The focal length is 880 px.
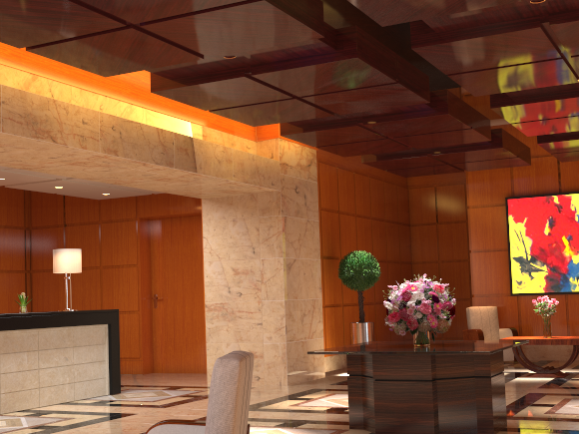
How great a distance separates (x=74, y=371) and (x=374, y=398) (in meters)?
4.97

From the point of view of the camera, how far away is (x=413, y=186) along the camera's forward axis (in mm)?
18932

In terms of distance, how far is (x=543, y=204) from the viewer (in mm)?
15517

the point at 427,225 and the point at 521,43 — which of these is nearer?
the point at 521,43

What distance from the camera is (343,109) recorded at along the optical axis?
9.82m

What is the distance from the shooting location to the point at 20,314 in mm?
10235

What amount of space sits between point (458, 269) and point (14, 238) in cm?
886

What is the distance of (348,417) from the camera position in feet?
29.3

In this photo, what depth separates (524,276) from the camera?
613 inches

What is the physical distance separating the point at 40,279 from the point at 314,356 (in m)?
5.76

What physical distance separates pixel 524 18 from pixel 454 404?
3.24 m

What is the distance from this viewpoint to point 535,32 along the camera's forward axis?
23.7 ft

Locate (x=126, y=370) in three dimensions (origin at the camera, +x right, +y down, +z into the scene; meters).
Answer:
(-2.81, 2.65, 15.07)

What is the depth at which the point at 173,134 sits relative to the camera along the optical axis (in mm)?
10080

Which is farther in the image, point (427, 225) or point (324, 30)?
point (427, 225)

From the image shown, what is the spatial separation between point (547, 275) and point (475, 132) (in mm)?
4811

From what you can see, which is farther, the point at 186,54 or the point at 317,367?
the point at 317,367

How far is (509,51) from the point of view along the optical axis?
7.75 m

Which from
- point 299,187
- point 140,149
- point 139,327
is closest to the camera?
point 140,149

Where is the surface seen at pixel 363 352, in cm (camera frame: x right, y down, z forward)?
(63, 116, 756)

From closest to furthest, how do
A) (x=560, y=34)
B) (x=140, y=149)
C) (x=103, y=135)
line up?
(x=560, y=34)
(x=103, y=135)
(x=140, y=149)

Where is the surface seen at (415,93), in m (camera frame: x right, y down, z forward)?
(1.30, -1.28, 9.23)

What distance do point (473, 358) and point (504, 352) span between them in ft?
24.6
